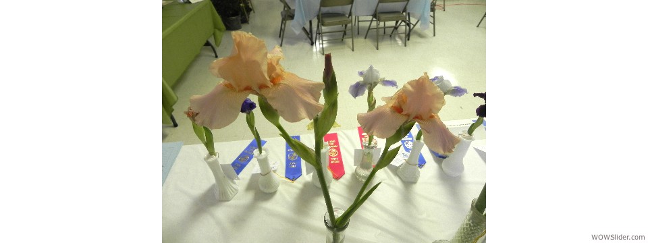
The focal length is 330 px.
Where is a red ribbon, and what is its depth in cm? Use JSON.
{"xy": [335, 156], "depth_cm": 82.1}
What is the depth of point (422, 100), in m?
0.403
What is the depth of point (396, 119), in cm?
41.7
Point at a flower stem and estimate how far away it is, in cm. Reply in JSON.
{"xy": [323, 181], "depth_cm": 47.6}
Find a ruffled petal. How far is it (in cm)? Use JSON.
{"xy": [295, 98], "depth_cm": 37.2}
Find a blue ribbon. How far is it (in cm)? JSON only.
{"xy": [292, 163], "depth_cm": 82.1}
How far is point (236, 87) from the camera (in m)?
0.375
